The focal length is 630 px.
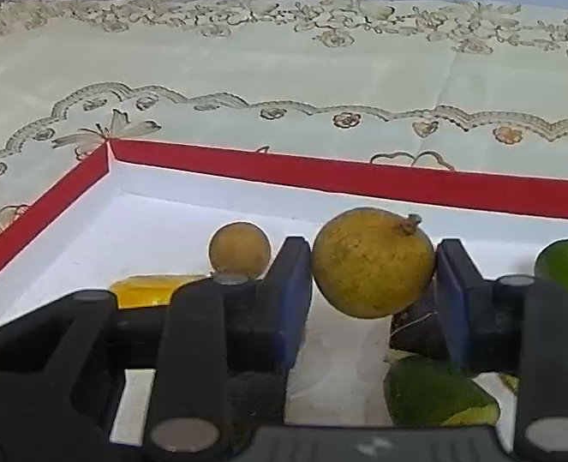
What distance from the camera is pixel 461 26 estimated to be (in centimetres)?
53.7

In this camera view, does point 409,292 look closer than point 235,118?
Yes

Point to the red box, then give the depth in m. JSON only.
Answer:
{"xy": [391, 176], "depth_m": 0.301}

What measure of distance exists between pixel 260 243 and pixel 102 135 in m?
0.204

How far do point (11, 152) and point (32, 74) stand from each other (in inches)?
5.89

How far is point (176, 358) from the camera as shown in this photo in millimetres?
78

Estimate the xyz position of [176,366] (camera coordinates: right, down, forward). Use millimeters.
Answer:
(-13, 17, 77)

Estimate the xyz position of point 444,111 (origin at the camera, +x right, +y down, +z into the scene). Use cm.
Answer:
(10.6, -7.8, 41.0)

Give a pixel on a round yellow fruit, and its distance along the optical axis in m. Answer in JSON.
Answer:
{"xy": [373, 261], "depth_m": 0.135}

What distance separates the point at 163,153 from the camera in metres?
0.346

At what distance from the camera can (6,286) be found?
0.963 ft

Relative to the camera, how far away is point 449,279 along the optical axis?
0.379ft

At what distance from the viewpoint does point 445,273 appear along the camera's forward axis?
0.398 ft

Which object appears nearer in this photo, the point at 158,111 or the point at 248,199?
the point at 248,199

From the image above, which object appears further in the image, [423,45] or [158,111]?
[423,45]

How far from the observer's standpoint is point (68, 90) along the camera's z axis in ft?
1.686

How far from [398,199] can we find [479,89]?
173 millimetres

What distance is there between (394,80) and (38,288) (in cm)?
29.3

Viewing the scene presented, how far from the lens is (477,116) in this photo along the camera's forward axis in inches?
15.71
